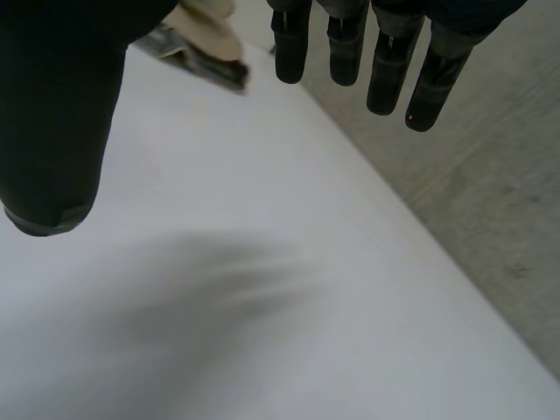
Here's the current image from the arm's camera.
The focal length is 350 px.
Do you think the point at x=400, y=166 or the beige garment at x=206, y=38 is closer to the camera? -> the beige garment at x=206, y=38
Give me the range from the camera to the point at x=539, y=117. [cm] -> approximately 55.9 cm
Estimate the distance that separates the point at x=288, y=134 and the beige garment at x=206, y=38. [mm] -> approximately 185 mm
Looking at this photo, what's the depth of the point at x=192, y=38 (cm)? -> approximately 48.7 cm
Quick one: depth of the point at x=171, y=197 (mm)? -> approximately 281 mm
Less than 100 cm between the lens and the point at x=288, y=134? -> yep
